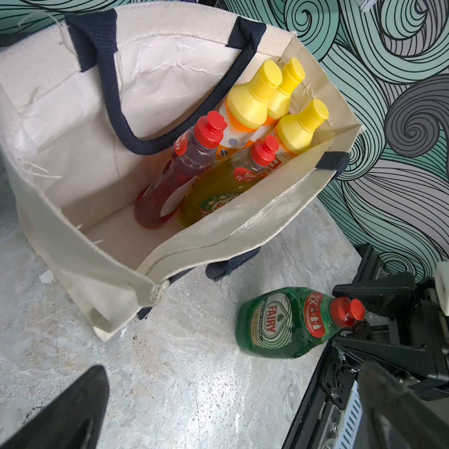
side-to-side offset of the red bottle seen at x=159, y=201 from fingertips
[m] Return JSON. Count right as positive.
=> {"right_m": -0.097}
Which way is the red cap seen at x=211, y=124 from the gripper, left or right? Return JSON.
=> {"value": "left"}
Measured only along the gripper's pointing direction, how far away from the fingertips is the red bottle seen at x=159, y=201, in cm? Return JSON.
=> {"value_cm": 25.1}
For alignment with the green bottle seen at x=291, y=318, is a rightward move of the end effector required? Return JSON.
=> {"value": true}
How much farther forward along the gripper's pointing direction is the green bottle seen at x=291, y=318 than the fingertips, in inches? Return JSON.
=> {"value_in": 7.2}
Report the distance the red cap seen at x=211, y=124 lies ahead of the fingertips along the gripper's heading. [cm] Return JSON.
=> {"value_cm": 21.4}
